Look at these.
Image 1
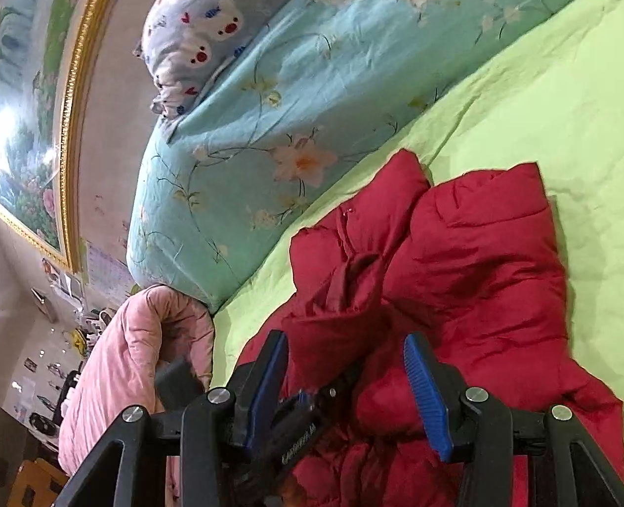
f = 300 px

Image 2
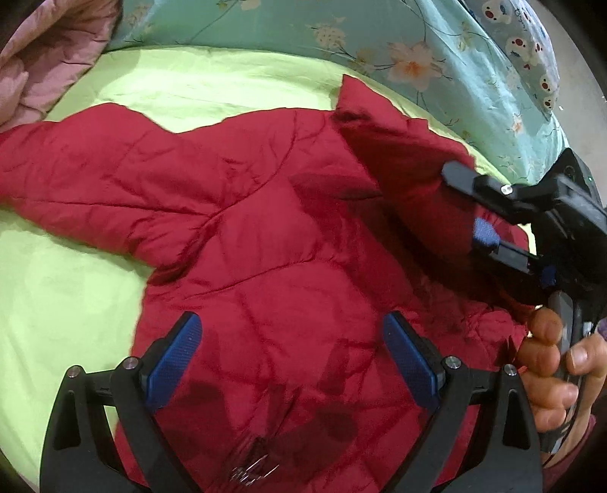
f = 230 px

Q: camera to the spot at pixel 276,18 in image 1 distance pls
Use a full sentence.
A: From the lens, the spot at pixel 276,18 in image 1 is about 0.343 metres away.
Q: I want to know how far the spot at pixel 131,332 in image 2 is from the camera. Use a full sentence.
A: From where the picture was taken, the spot at pixel 131,332 in image 2 is about 0.131 metres away.
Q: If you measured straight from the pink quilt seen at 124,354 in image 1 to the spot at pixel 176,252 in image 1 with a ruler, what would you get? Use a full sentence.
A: In the real scene, the pink quilt seen at 124,354 in image 1 and the spot at pixel 176,252 in image 1 are separated by 0.333 metres, point to point.
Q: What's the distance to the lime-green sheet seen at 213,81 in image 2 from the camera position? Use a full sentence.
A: From where the picture was taken, the lime-green sheet seen at 213,81 in image 2 is about 0.250 metres away.
